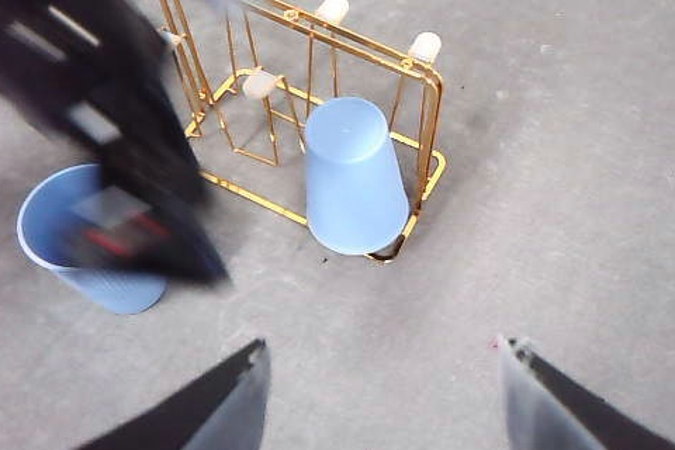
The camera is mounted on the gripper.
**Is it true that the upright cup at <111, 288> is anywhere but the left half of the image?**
no

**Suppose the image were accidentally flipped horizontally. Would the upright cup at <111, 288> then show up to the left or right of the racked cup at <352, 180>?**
right

